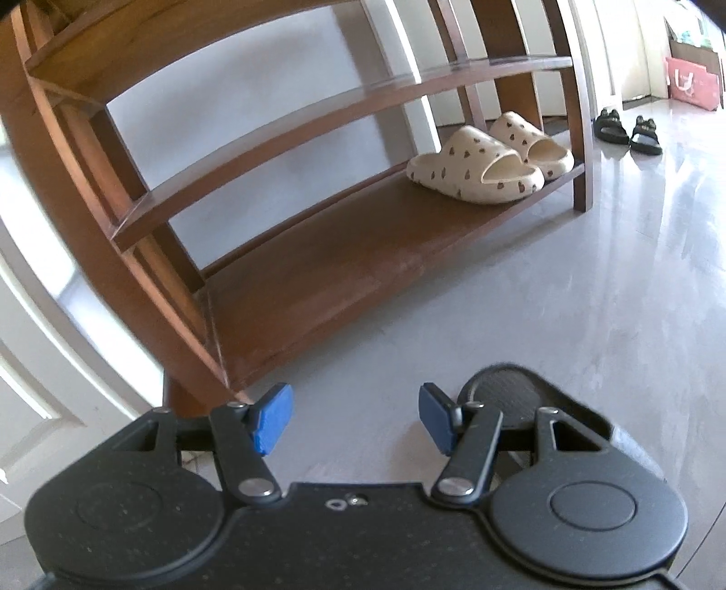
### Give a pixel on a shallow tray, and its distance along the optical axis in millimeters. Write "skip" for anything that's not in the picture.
skip

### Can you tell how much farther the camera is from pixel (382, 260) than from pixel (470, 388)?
about 86 mm

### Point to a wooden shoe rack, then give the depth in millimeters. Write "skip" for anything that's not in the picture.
(318, 282), 421 mm

